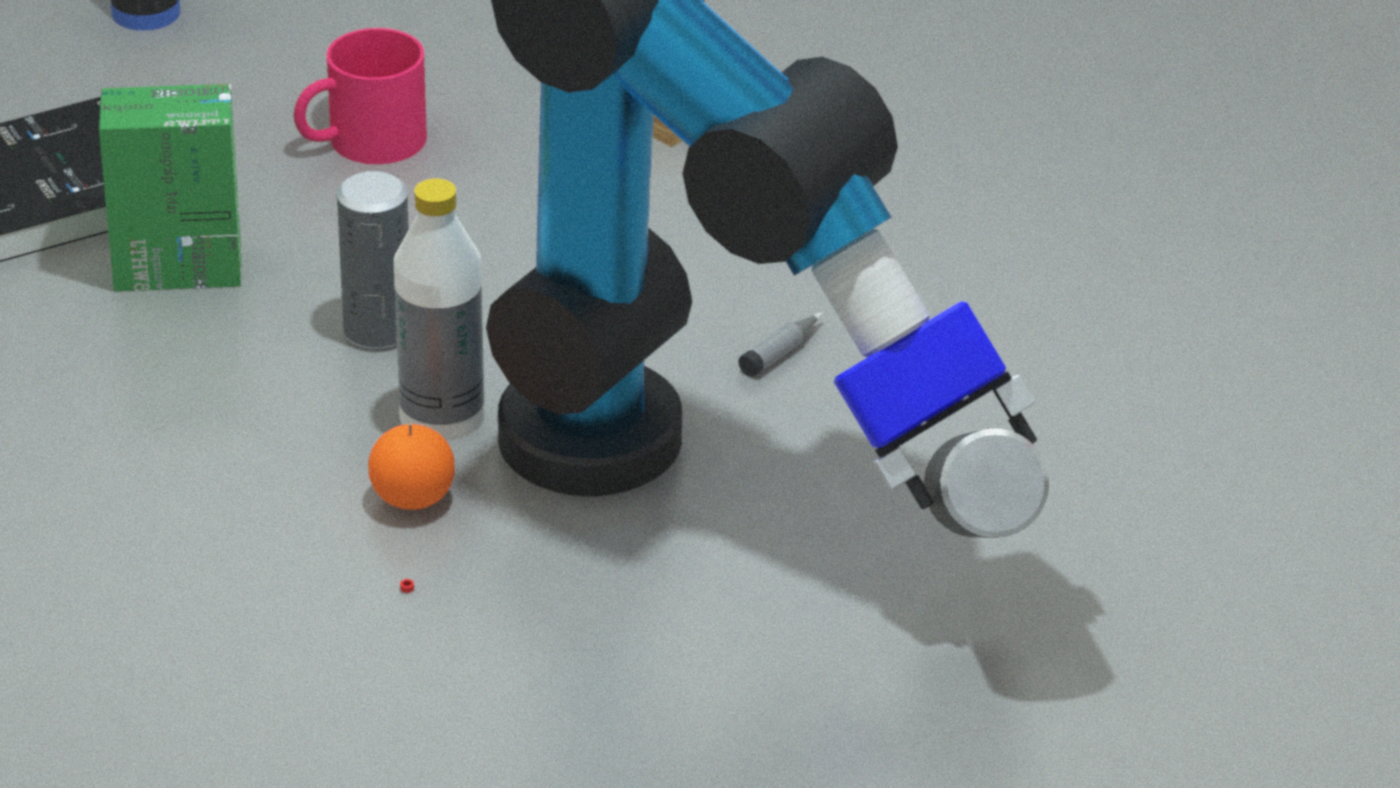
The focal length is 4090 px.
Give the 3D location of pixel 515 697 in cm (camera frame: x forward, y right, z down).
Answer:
(281.4, -12.7, 20.9)

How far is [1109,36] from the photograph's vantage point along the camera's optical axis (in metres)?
3.517

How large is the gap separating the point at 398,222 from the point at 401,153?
0.279 meters

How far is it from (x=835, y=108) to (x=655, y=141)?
0.590m

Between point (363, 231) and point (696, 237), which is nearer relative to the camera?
point (363, 231)

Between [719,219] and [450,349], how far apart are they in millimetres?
281

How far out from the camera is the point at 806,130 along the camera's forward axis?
277.7 centimetres

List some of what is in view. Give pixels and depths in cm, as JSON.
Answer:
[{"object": "marker", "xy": [775, 345], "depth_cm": 311.9}, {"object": "bottle", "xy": [439, 318], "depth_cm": 297.9}]

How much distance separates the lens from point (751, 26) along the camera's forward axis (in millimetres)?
3523

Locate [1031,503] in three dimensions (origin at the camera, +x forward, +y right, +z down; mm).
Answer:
(2775, 225, 74)

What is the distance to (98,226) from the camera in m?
3.254

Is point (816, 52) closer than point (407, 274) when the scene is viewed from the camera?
No

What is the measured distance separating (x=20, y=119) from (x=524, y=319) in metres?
0.618

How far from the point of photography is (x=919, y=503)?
111.07 inches

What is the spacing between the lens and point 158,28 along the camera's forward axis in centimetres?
350.7

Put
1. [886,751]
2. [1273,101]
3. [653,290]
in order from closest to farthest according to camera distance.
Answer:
[886,751] < [653,290] < [1273,101]

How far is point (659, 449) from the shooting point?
299.4cm

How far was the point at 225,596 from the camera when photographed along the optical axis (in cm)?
289.7
